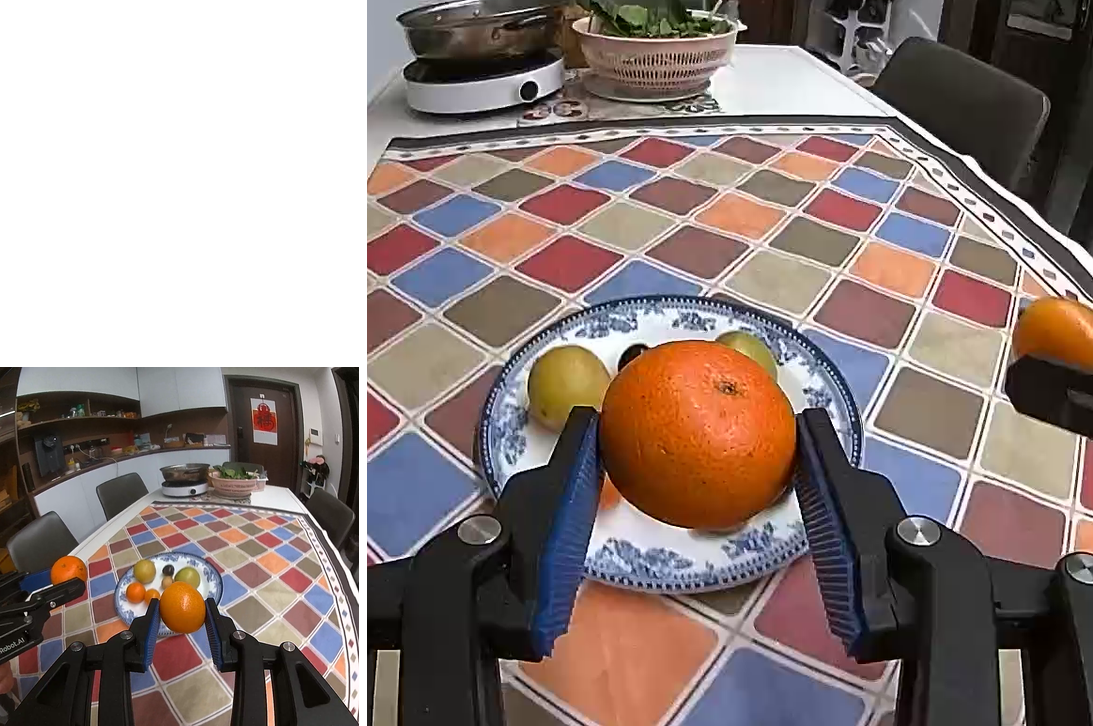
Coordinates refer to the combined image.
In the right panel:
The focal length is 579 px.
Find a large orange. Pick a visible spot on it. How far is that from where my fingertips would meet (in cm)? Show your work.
Where the fingertips would meet: pixel (696, 427), depth ~ 13.1 cm
Large orange: pixel (698, 433), depth ~ 9.7 cm
Ahead = object depth - fingertip depth = 9.7 - 13.1 = -3.4 cm
Right of the fingertips ~ 0.0 cm
Down from the fingertips ~ -0.8 cm
Straight-line distance = sqrt(ahead**2 + right**2 + down**2) = sqrt((-3.4)**2 + 0.0**2 + (-0.8)**2) = 3.5 cm
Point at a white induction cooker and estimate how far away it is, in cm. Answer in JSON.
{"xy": [484, 81], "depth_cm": 70.4}
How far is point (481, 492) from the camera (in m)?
0.282
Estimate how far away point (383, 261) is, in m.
0.456
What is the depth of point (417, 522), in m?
0.261
